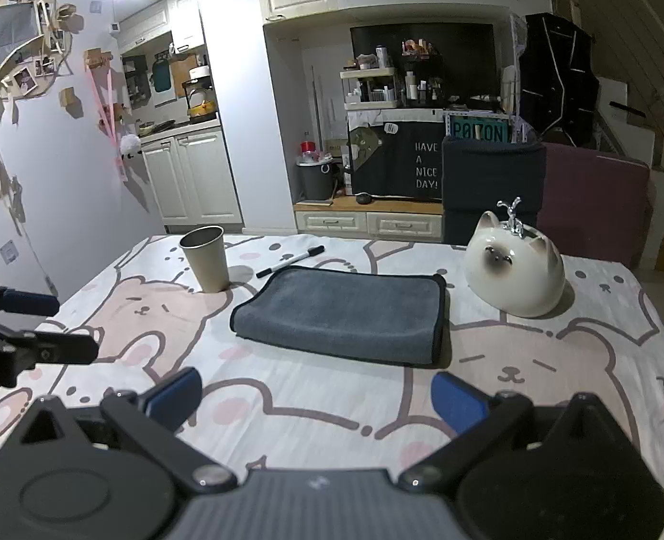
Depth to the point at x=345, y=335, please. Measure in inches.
From the viewpoint of this photo, the point at x=345, y=335 is 17.9 in away.
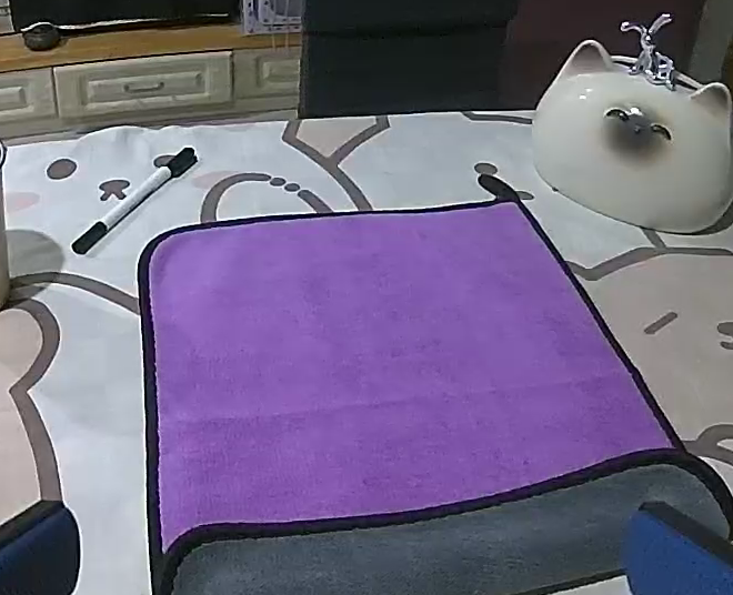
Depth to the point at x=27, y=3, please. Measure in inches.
From the viewpoint of this photo, the point at x=27, y=3 is 78.3 in away.
